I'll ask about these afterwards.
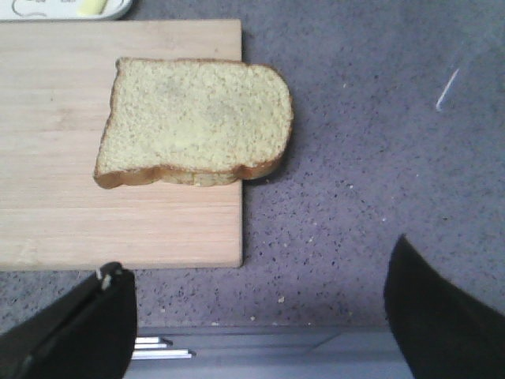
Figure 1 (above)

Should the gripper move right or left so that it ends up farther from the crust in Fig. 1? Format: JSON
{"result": "right"}
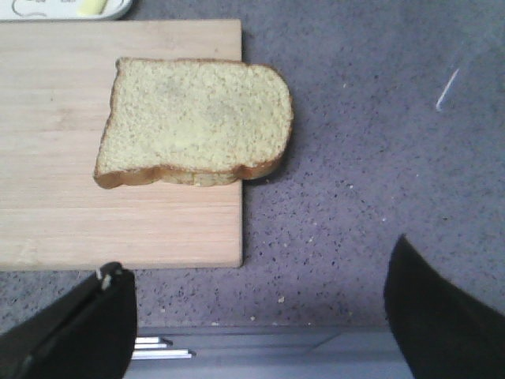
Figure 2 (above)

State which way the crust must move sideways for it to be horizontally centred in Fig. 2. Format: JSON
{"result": "right"}
